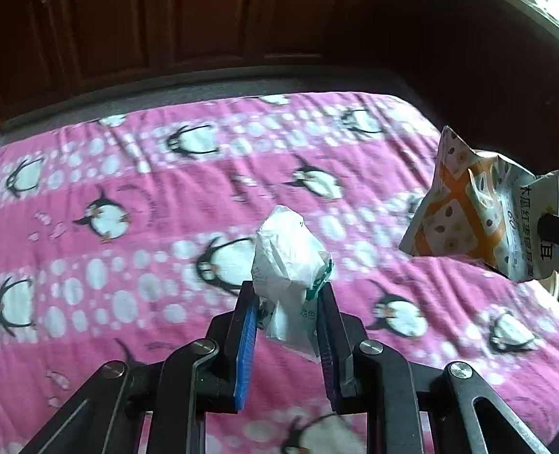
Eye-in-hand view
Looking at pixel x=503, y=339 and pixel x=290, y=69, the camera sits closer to pixel x=503, y=339.
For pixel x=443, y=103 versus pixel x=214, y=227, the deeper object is pixel x=443, y=103.
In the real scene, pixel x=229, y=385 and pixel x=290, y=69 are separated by 141.5 cm, point to point.
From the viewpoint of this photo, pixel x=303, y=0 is 95.0 cm away.
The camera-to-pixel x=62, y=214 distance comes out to 21.2 cm.
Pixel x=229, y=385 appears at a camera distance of 7.0 cm.
